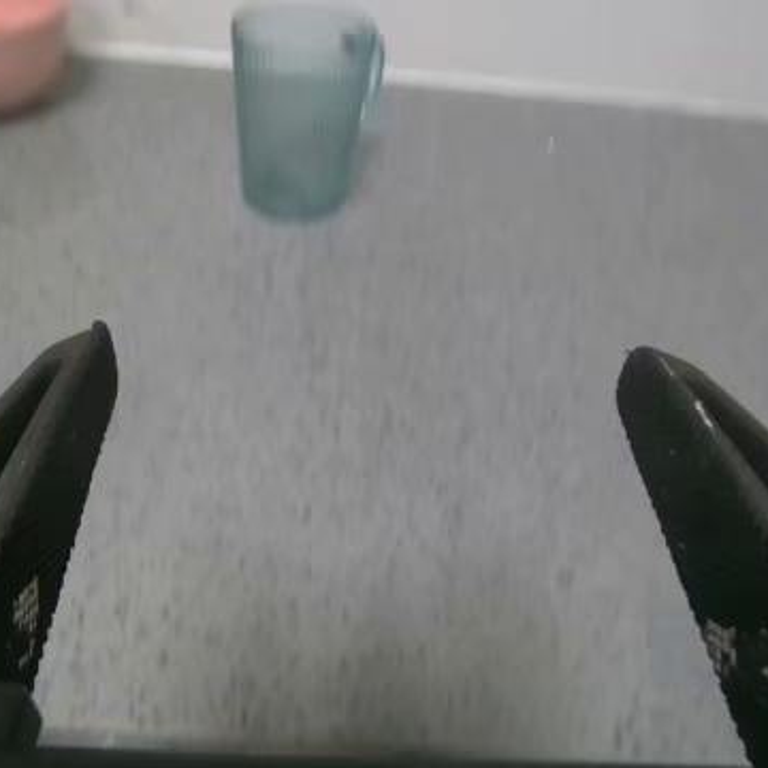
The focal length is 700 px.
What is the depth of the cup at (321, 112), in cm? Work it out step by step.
Real size ≈ 8.1 cm
Edges: (235, 112), (370, 112)
Apparent size = 370 - 235 = 135 px
Distance from the camera = focal length * real size / apparent size = 700 * 8.1 / 135 = 42.0 cm
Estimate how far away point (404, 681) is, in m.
0.25
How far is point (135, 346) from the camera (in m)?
0.36
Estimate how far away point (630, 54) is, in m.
0.60
